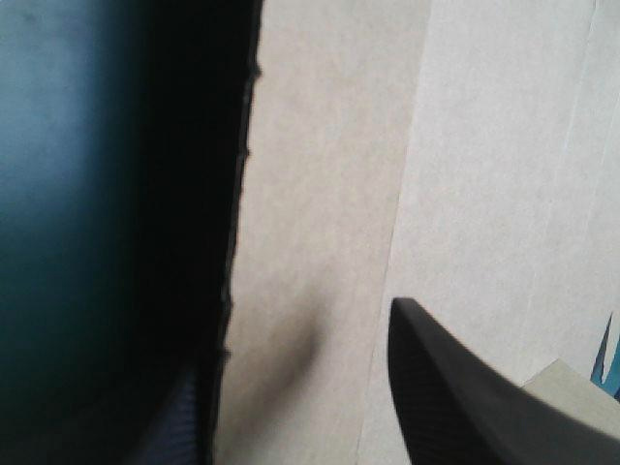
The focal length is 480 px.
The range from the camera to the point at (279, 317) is 4 in.
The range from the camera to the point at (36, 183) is 3 in.
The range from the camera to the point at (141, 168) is 4 in.
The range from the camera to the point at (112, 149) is 4 in.
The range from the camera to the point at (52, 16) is 3 in.
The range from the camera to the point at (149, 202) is 4 in.
